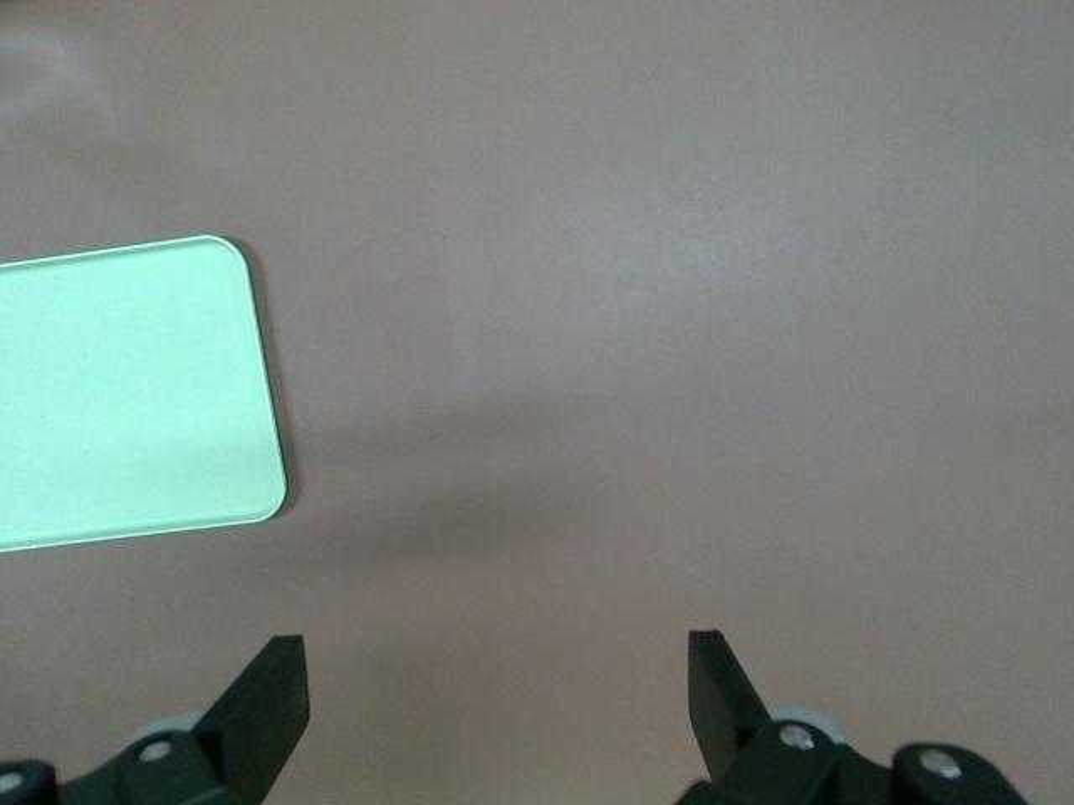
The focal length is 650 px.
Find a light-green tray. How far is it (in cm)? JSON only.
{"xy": [140, 423], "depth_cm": 60.6}
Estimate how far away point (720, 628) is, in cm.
60.7
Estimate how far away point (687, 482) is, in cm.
59.1
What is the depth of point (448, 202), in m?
0.568
